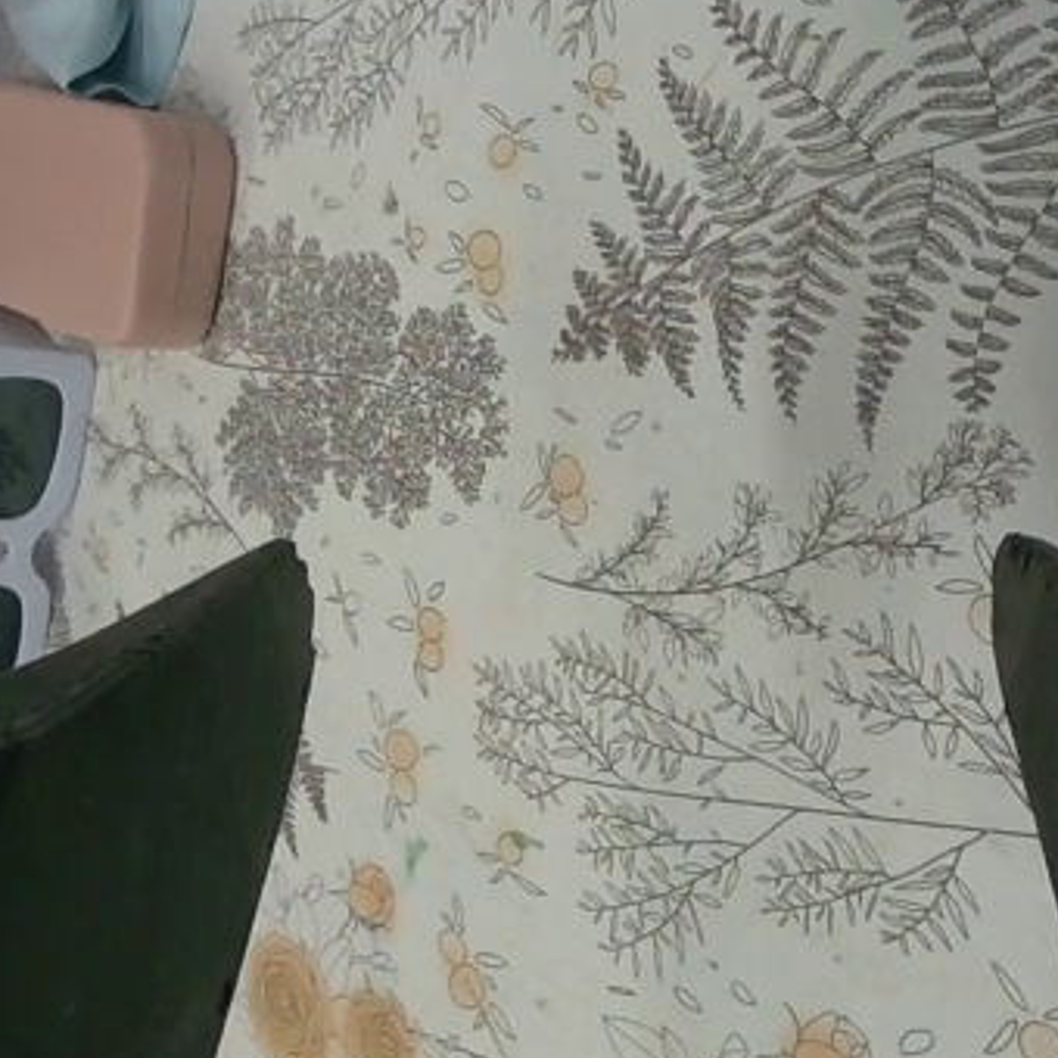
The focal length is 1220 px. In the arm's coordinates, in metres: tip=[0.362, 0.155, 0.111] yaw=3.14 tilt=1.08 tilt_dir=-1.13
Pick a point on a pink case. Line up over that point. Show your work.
Pink case: at (70, 210)
Spot straight below the gripper: (972, 541)
Offset right in the image ≈ -0.266 m
Offset up in the image ≈ 0.095 m
Image right, in the arm's axes = (cos(yaw), sin(yaw)) = (cos(3.14), sin(3.14)) = (-1.000, 0.002)
Image up, in the arm's axes = (-sin(yaw), cos(yaw)) = (-0.002, -1.000)
Move = offset right × image right + offset up × image up = -0.266 × (-1.000, 0.002) + 0.095 × (-0.002, -1.000) = (0.266, -0.096) m
Goal = tip + move = (0.362, 0.155) + (0.266, -0.096) = (0.628, 0.059) m
Distance to move = √(0.266² + (-0.096)²) = 0.283 m
Lined up to begin with (within 0.02 m)? 0.283 ≥ 0.02, so no
